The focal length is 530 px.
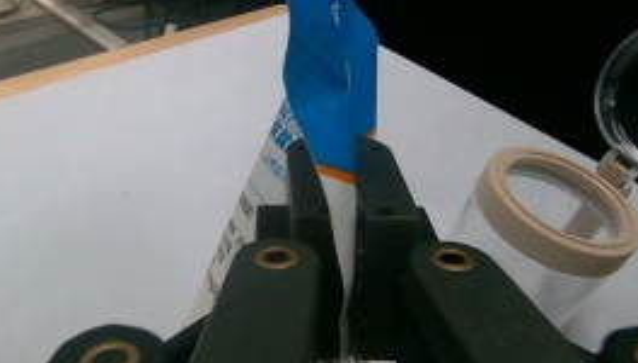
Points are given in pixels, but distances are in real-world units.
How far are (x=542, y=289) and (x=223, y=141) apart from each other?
23.6 cm

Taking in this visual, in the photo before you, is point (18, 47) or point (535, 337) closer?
point (535, 337)

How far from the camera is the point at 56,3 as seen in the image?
1782 mm

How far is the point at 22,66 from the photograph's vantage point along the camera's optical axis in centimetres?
150.3

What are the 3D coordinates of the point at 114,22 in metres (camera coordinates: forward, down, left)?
(1.808, -0.551, 0.713)

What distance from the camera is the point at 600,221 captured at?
0.911ft

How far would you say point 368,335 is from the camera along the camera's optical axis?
0.293 ft

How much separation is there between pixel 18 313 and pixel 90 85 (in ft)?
0.687

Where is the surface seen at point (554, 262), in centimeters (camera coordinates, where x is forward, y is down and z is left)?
(24.5, 3.7, -10.8)

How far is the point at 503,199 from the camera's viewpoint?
0.253m

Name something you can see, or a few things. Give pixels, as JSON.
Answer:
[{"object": "pouch", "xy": [327, 47]}]

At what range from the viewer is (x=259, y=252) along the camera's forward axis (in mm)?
79

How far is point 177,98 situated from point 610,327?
1.138 ft

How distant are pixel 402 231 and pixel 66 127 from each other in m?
0.335

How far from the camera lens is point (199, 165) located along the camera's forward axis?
36.1 centimetres

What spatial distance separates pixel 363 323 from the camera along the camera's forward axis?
0.294 feet

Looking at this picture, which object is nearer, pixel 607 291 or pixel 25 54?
pixel 607 291

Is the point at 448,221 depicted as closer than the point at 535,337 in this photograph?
No
